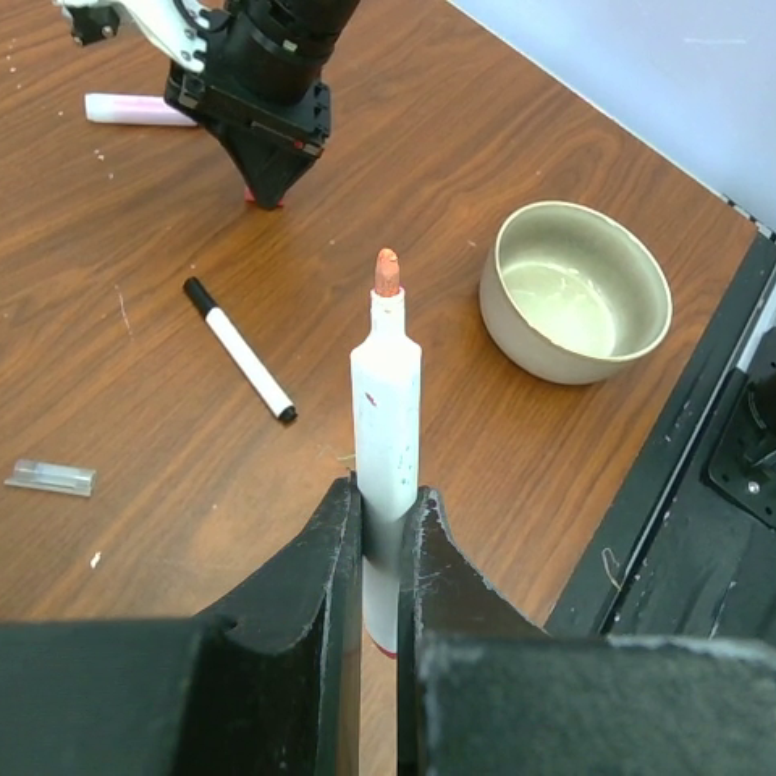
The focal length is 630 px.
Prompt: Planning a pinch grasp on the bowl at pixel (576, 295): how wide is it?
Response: approx. 0.141 meters

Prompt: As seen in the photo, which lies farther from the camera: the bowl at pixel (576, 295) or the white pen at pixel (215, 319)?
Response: the bowl

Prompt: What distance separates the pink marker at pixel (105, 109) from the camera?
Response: approx. 0.473 meters

